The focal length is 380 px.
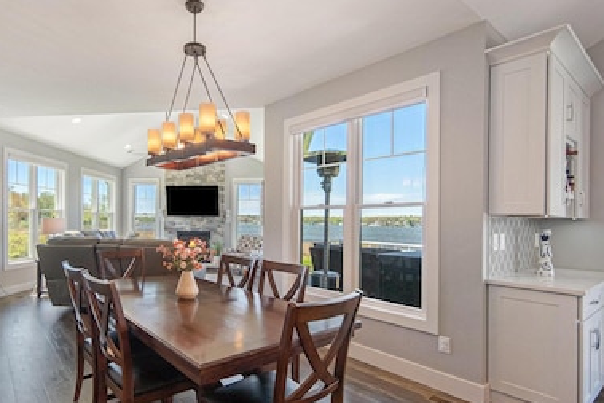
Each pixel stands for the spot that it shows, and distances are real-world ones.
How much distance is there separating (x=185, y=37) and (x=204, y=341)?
7.61 feet

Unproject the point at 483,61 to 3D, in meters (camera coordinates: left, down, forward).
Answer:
(-1.15, -0.93, 2.93)

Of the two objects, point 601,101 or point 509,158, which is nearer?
point 509,158

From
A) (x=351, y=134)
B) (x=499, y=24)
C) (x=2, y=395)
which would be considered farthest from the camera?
(x=351, y=134)

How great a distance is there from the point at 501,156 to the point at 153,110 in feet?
12.1

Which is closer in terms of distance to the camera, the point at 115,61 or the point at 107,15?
the point at 107,15

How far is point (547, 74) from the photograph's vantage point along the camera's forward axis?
283cm

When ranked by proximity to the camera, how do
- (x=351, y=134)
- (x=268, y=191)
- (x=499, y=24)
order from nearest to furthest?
(x=499, y=24) < (x=351, y=134) < (x=268, y=191)

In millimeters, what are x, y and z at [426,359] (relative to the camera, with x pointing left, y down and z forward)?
(-882, 1204, 3032)

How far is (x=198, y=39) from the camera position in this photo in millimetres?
2879

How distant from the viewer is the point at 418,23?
2.91m

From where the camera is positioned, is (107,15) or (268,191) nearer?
(107,15)

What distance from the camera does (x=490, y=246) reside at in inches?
117

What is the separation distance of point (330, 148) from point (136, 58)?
6.43 ft

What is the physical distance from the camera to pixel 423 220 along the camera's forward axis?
10.4 feet

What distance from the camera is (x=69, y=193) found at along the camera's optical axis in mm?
6882

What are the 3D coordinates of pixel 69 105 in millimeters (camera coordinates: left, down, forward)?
(2819, -1157, 4129)

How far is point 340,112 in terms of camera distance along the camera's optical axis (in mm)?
3668

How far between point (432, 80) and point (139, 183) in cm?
783

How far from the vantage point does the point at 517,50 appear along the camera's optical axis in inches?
114

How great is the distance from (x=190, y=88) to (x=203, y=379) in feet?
10.6

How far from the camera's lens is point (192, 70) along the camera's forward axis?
11.3ft

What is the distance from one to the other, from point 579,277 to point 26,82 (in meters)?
5.10
